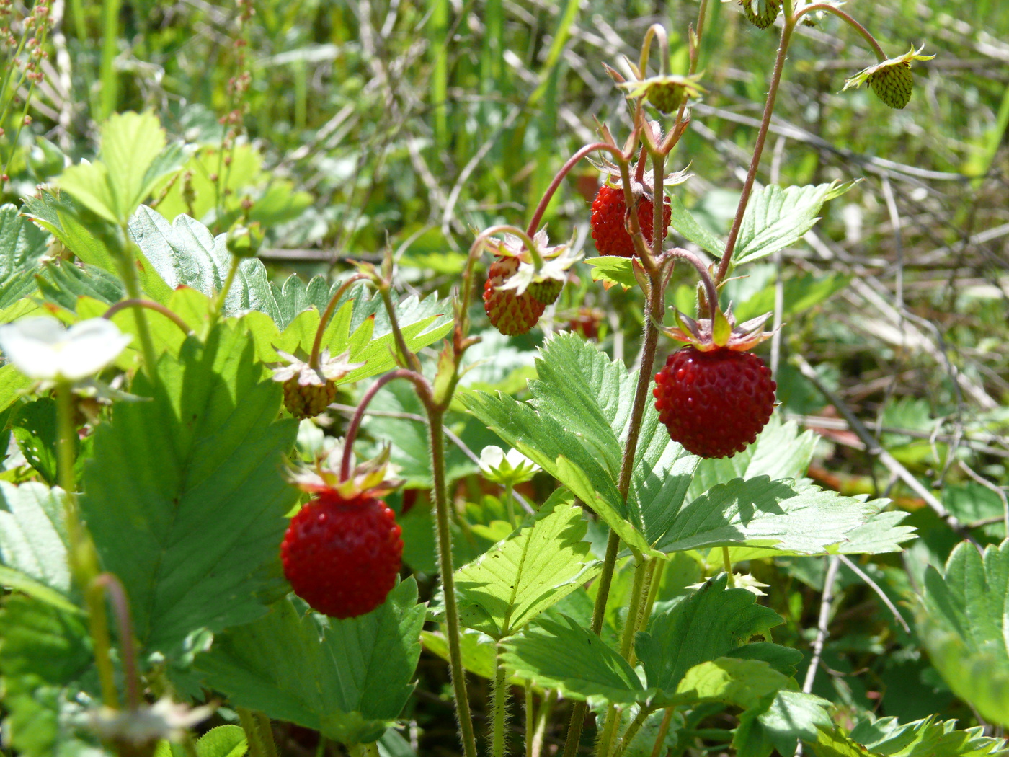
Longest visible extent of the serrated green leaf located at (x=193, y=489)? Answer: 0.035 m
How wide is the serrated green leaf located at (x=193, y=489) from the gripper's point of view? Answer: 0.023 m
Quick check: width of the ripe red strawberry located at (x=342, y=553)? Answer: 0.013 m
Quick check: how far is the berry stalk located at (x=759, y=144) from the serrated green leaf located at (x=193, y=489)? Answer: 0.082 m
